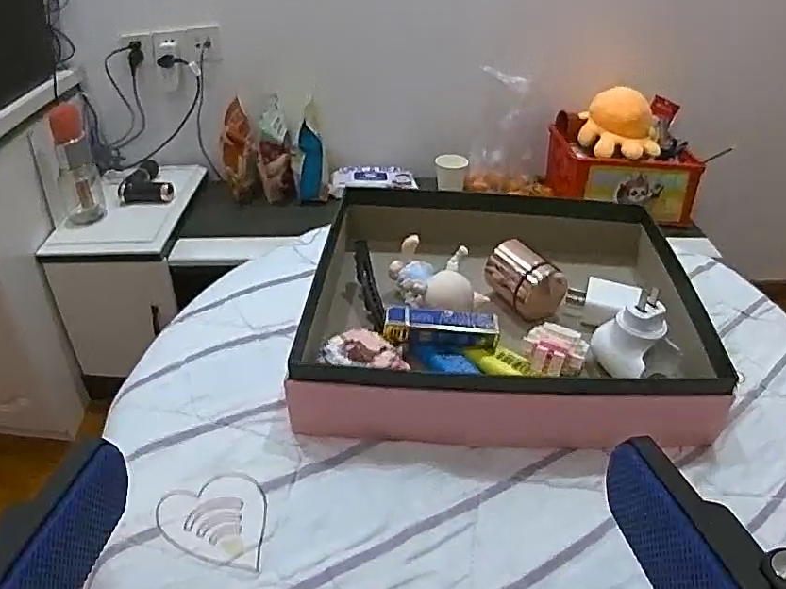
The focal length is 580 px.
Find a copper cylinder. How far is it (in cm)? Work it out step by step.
Location: (519, 277)
Opposite edges: (492, 253), (558, 308)
Apparent size = √((558 - 492)² + (308 - 253)²) = 86 px
Physical size ≈ 6.8 cm
Distance from the camera = focal length · physical size / apparent size = 580 · 6.8 / 86 = 45.9 cm
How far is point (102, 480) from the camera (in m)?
0.10
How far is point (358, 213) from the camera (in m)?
0.53
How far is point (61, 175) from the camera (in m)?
1.12
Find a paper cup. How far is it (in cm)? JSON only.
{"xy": [451, 170], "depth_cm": 128.0}
